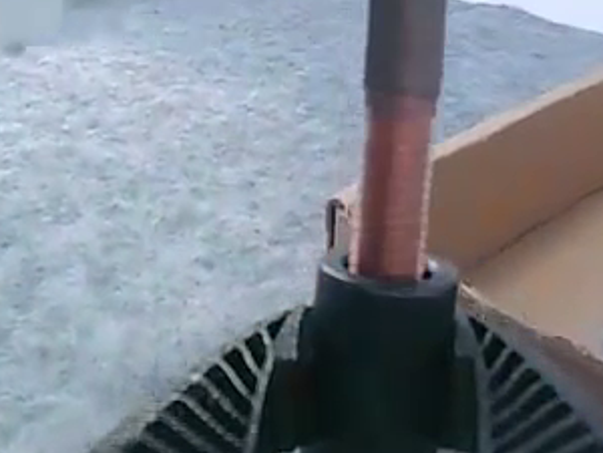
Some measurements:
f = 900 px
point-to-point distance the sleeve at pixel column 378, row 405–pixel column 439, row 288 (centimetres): 1.5
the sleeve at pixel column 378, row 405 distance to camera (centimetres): 10.7
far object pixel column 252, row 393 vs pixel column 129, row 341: pixel column 129, row 341
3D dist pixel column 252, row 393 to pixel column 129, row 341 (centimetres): 13.2
